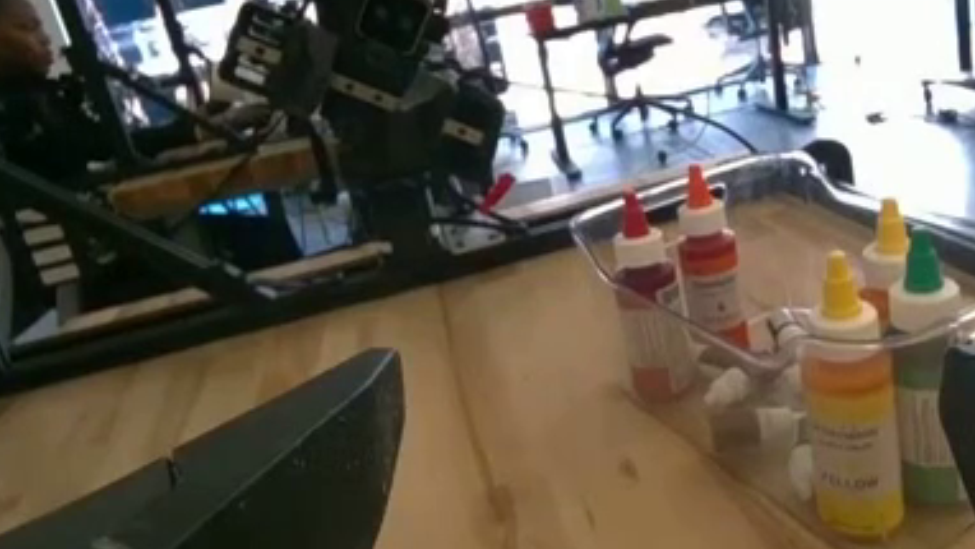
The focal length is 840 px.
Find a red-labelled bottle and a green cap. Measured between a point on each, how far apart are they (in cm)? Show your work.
Red-labelled bottle: pixel (654, 333), depth: about 47.8 cm
Green cap: pixel (927, 279), depth: about 33.4 cm
Difference across the image: about 10.8 cm
Depth difference = 47.8 - 33.4 = 14.4 cm
Distance = sqrt(difference across the image^2 + depth difference^2) = sqrt(10.8^2 + 14.4^2) = 18.0 cm
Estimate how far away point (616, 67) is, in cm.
478.4
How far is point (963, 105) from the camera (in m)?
4.273
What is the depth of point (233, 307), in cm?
72.5
